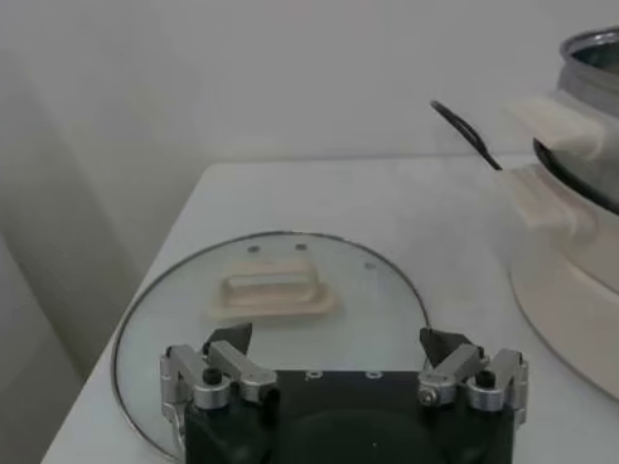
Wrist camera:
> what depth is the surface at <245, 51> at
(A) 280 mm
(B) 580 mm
B
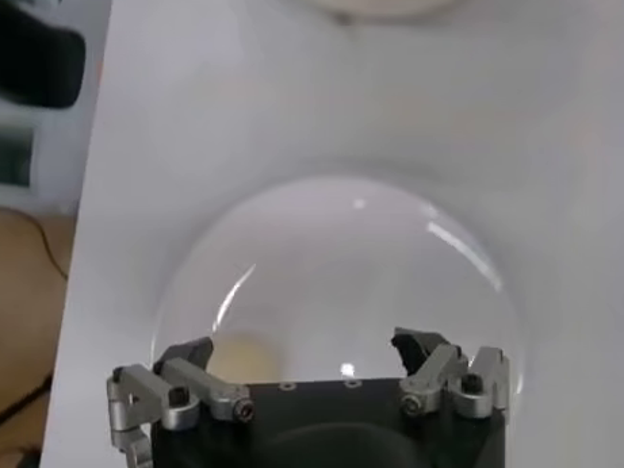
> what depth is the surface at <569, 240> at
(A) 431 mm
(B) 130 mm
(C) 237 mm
A
